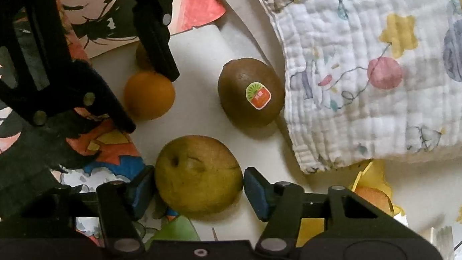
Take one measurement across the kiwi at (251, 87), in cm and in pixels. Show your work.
Real size ≈ 6.0 cm
Endpoints: (251, 58), (251, 127)
Apparent size = 127 − 58 = 69 px
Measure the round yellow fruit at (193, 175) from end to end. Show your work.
Real size ≈ 5.2 cm
Endpoints: (155, 181), (240, 168)
Apparent size = √((240 − 155)² + (181 − 168)²) = 86 px
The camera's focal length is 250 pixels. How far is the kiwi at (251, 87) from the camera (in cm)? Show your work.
Distance = focal length × real size / apparent size = 250 × 6.0 / 69 = 21.7 cm
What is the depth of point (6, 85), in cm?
7.6
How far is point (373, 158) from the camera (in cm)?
16.1
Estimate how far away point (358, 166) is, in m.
0.178
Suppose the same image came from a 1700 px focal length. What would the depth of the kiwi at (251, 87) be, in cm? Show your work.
Distance = focal length × real size / apparent size = 1700 × 6.0 / 69 = 147.8 cm
